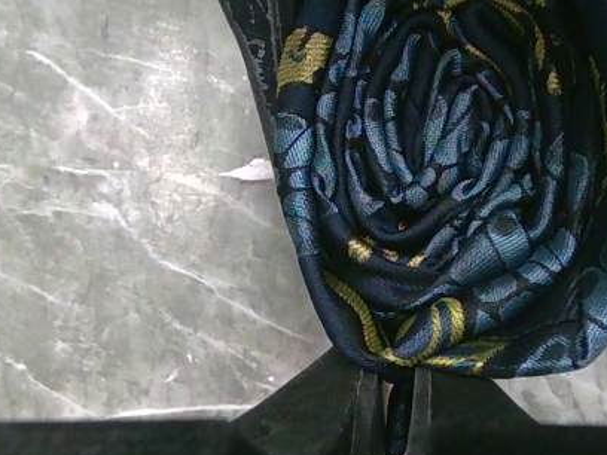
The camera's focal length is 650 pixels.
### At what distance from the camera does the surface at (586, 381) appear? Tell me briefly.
About 21.1 cm.

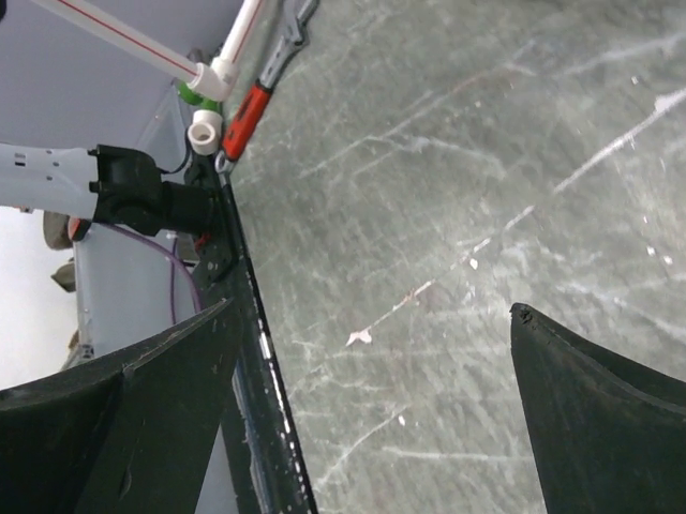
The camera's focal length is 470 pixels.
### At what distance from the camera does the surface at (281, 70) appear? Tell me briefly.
About 57.0 cm.

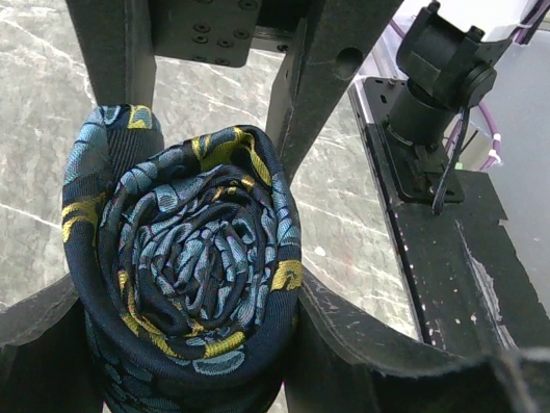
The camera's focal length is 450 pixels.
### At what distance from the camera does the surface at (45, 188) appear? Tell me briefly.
About 40.0 cm.

